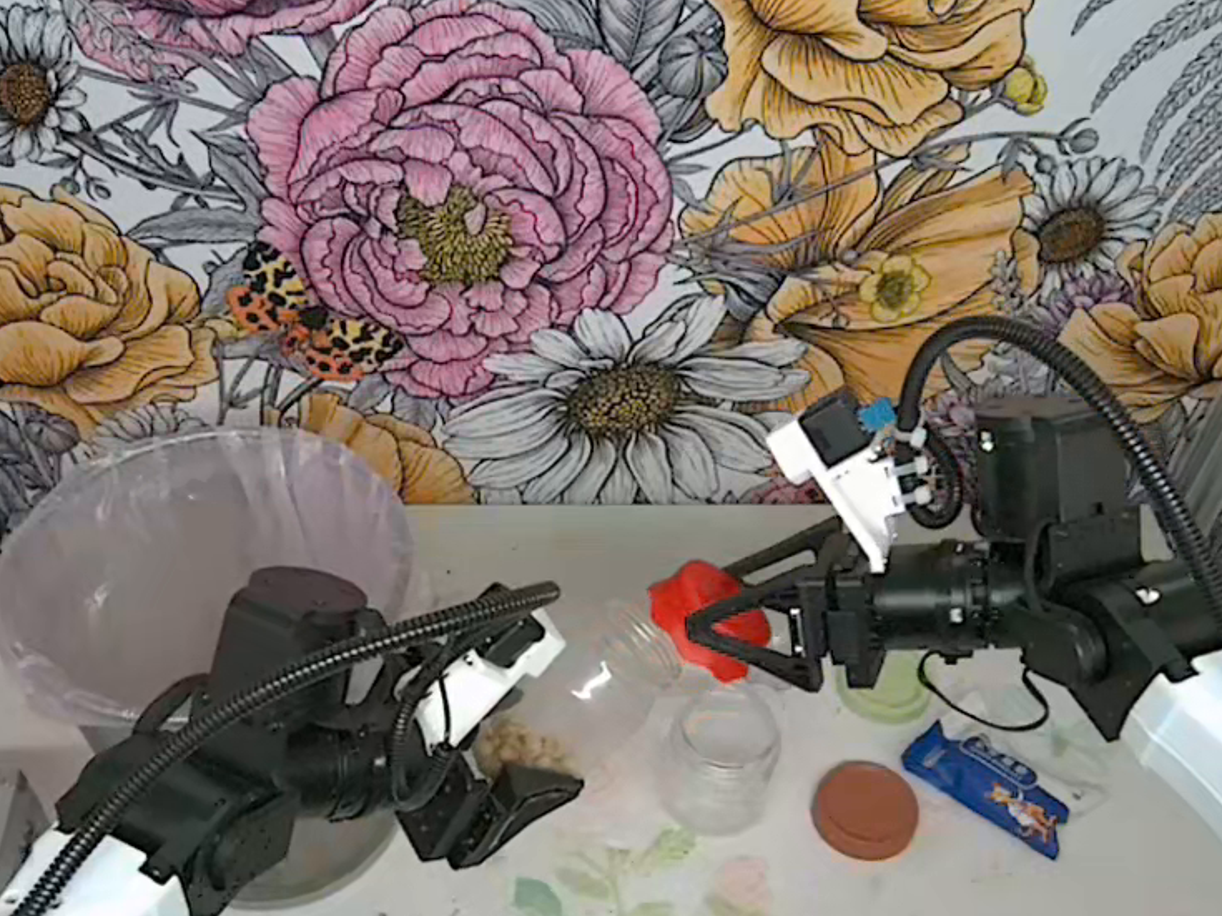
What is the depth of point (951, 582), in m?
0.644
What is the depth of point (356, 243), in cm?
104.6
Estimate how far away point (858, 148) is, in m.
0.987
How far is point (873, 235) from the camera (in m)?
1.044
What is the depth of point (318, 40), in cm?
92.0
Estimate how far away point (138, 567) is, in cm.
88.6
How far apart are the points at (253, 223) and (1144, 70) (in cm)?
69.3
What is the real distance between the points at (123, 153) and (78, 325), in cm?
17.8
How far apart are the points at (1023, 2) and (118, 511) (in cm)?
74.1
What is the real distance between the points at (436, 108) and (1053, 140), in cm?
48.1
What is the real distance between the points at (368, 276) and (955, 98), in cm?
48.3
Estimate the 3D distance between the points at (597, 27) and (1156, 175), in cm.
46.5
